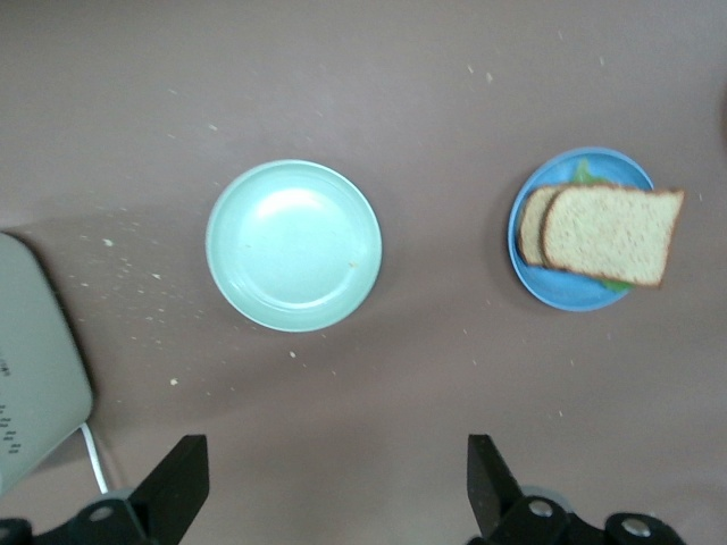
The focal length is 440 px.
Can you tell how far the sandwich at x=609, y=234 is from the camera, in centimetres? 49.8 centimetres from the camera.
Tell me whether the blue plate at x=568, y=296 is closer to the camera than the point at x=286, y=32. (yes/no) no
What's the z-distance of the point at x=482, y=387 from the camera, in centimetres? It's roughly 58.8 centimetres from the lens.
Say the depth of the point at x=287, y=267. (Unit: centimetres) I'd say 52.8 centimetres.
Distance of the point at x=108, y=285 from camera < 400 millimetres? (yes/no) no
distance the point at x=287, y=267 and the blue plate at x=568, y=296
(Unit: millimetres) My estimate is 356 millimetres.
